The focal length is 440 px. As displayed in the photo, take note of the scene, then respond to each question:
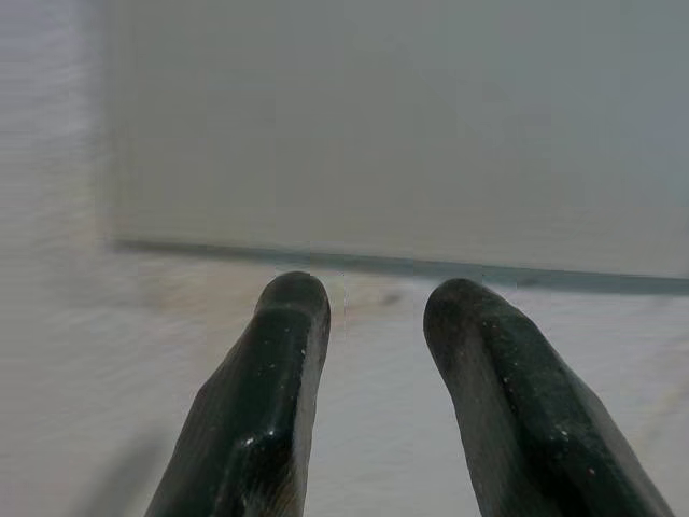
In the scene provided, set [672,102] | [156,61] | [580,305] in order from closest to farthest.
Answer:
[156,61] < [672,102] < [580,305]

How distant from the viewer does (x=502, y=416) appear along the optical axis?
63 mm

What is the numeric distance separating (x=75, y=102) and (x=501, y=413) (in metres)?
0.10

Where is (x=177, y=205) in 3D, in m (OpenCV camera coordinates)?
(-0.043, -0.013, 0.110)

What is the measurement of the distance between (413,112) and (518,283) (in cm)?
7.3

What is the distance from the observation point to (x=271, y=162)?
0.354ft

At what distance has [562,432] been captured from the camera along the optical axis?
0.184 ft

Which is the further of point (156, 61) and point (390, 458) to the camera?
point (390, 458)

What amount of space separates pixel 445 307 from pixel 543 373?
30 millimetres

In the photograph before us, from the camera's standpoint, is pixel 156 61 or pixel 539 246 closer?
pixel 156 61

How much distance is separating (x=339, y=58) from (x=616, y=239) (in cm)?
10.9

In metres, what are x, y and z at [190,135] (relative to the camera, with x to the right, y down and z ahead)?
(-0.037, -0.028, 0.101)

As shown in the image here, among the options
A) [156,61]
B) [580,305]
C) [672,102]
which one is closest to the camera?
[156,61]

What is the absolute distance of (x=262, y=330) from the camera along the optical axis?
7.1 centimetres

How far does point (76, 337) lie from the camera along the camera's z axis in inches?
5.02

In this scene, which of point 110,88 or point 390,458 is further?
point 390,458

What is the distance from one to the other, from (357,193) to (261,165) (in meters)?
0.03

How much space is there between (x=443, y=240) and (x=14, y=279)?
0.387ft

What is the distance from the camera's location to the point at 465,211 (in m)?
0.13

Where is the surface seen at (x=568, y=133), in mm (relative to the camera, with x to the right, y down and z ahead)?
(60, -34, 119)

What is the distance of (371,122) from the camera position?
0.351 ft

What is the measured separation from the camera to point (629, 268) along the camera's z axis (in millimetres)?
154

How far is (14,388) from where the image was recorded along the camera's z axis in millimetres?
133
